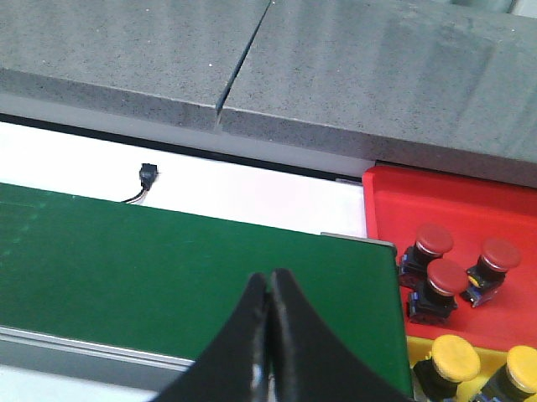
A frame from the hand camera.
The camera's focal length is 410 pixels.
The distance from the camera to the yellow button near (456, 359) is 32.0 cm.
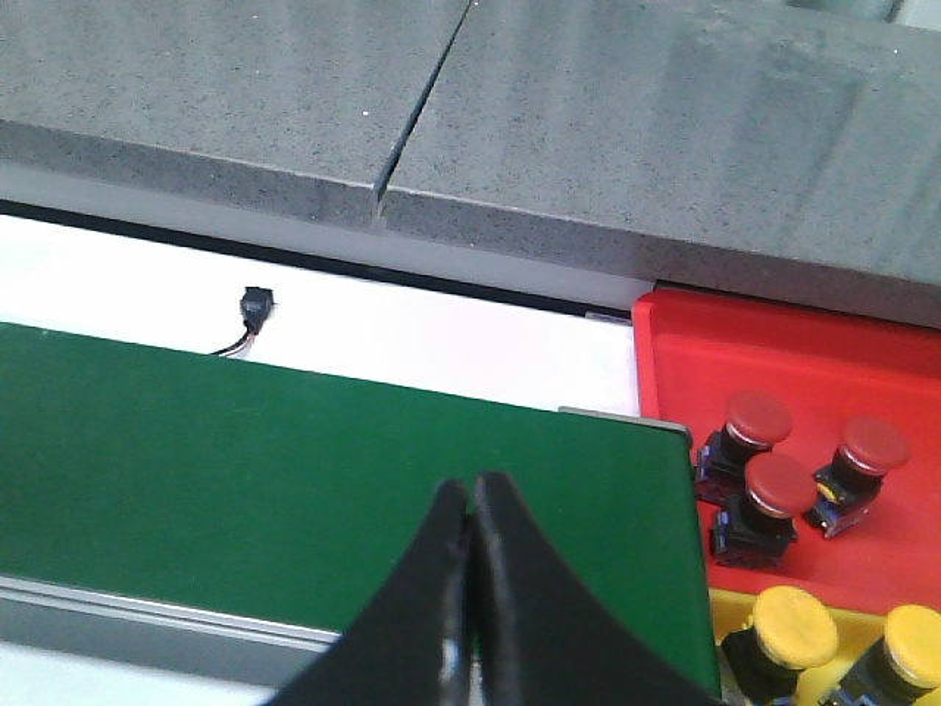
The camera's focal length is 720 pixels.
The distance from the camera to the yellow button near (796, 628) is 32.0 cm.
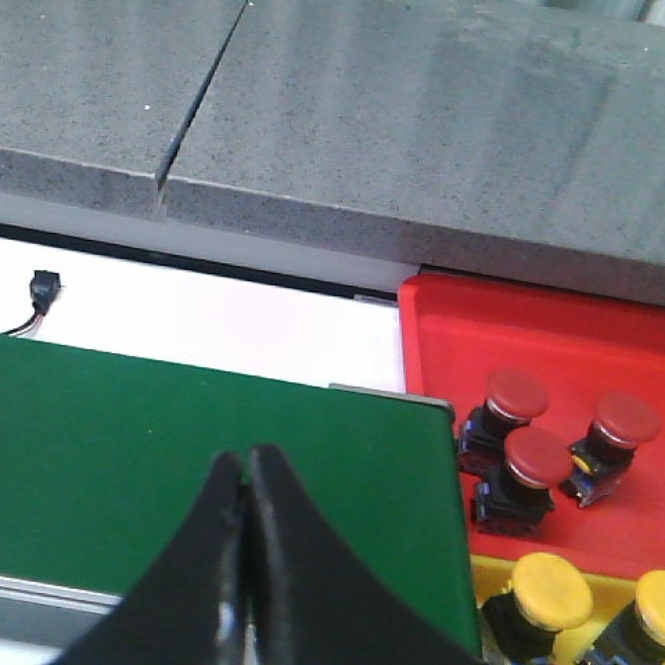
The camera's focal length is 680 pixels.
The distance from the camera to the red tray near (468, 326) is 55.8 cm.
